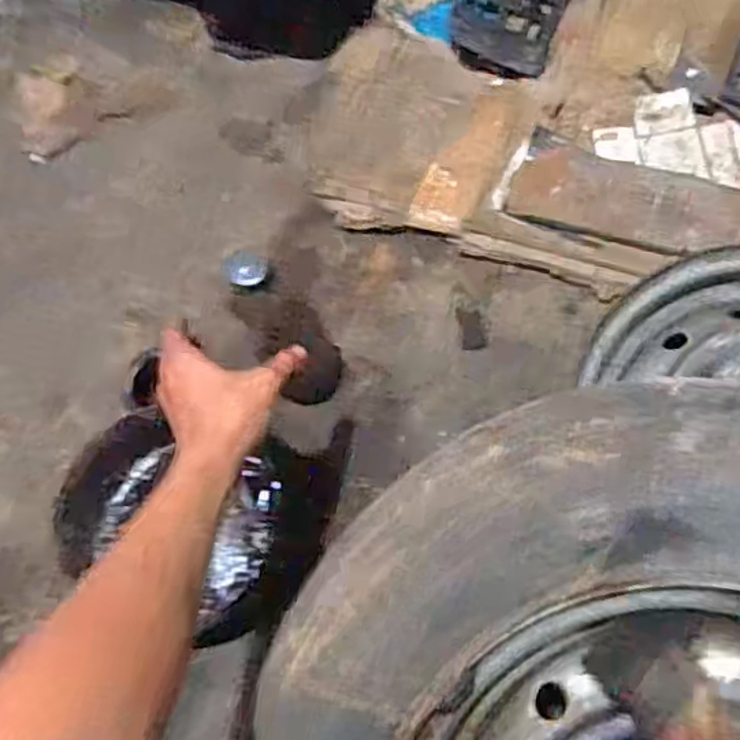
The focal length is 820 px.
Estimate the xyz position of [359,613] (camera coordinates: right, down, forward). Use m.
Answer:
(-0.003, 0.140, 0.479)

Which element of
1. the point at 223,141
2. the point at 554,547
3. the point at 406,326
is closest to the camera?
the point at 554,547

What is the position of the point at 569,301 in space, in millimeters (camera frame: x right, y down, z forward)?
(208, -70, 816)

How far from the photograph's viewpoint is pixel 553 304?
81.9 cm

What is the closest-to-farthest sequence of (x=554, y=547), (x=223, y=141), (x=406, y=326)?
(x=554, y=547) < (x=406, y=326) < (x=223, y=141)

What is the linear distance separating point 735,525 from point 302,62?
736 mm

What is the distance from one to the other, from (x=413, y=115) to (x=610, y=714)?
2.141 ft

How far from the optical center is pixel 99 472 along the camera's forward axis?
71.1 centimetres

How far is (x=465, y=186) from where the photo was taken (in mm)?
860

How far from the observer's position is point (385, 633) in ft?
1.548

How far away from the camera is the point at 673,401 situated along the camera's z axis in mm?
436

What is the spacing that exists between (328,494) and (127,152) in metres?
0.460

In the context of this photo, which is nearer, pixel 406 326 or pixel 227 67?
pixel 406 326

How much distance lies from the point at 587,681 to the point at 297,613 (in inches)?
6.95

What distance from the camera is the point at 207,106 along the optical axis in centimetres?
95.6

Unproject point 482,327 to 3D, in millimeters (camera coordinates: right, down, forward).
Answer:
(118, -44, 822)

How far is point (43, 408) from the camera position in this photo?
0.833 m

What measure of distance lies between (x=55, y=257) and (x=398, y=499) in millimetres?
560

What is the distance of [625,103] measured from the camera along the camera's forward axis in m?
0.874

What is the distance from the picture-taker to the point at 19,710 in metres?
0.330

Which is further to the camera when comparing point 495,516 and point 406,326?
point 406,326

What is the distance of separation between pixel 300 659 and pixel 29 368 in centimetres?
48.9

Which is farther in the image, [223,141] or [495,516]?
[223,141]
